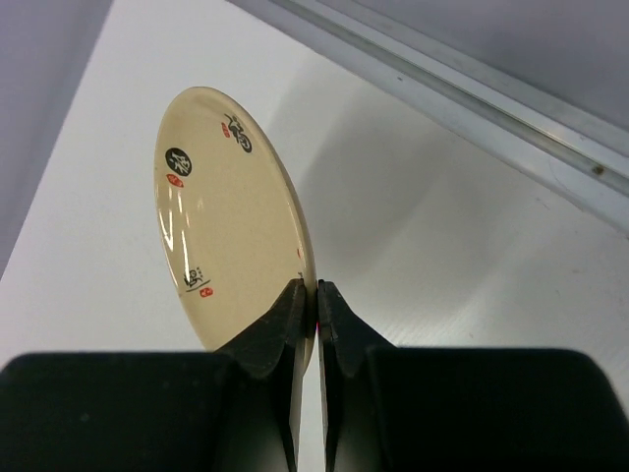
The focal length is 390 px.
(1) How far off is the cream plate seen at x=230, y=217 from whoever took this picture?
A: 19 centimetres
B: 31 centimetres
C: 12 centimetres
Solution: A: 19 centimetres
(2) I want the one farther from the camera, the point at x=123, y=136 or the white table seen at x=441, y=246.
A: the white table seen at x=441, y=246
B: the point at x=123, y=136
Solution: B: the point at x=123, y=136
(3) How much further from the lens than the point at x=506, y=54 is the point at x=139, y=54?
A: 13 centimetres
B: 20 centimetres
Solution: B: 20 centimetres
